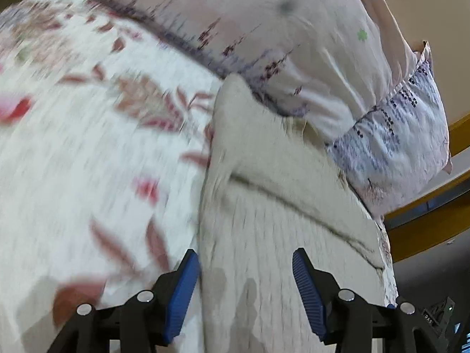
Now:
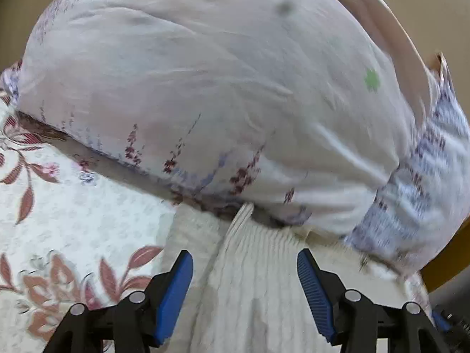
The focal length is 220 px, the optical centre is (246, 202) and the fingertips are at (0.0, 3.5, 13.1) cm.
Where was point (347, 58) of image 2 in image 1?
[348, 19]
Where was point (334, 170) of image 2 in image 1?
[330, 83]
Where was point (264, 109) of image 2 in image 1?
[297, 31]
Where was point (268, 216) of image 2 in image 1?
[276, 108]
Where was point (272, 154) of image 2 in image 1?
[294, 58]
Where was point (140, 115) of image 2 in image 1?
[224, 13]
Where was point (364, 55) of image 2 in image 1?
[360, 20]
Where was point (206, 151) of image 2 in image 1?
[257, 45]
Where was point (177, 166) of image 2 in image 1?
[233, 51]
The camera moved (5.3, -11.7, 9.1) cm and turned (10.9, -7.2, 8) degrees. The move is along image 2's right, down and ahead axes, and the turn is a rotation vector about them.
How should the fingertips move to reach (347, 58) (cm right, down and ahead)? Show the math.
Match in image 1: (348, 19)
Lens distortion: too large to triangulate
Depth ≈ 14.1 cm
Right of the camera ≈ 8.5 cm
Down from the camera ≈ -12.1 cm
Offset = (right, down, depth) − fingertips = (8.5, -12.1, 14.1) − (0.0, 3.5, 13.1) = (8.5, -15.6, 1.0) cm
Between the fingers? no
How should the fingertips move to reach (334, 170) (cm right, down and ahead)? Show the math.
Match in image 1: (330, 83)
Lens distortion: too large to triangulate
Depth ≈ 21.9 cm
Right of the camera ≈ 9.4 cm
Down from the camera ≈ -3.4 cm
Offset = (right, down, depth) − fingertips = (9.4, -3.4, 21.9) − (0.0, 3.5, 13.1) = (9.4, -6.9, 8.8) cm
Between the fingers? no
